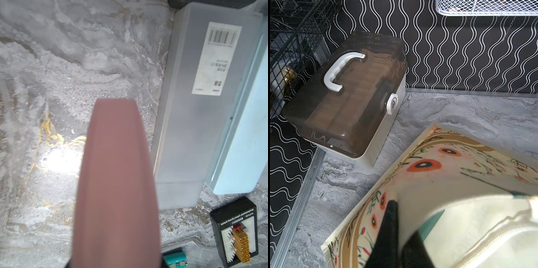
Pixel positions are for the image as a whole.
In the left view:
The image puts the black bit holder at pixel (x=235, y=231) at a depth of 28.0 cm.
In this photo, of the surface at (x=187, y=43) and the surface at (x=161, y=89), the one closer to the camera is the surface at (x=187, y=43).
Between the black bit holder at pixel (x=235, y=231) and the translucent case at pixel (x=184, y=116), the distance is 24.2 cm.
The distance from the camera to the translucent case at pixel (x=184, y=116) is 16.3 cm.
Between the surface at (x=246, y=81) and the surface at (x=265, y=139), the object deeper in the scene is the surface at (x=265, y=139).
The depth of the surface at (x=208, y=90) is 15.7 cm.
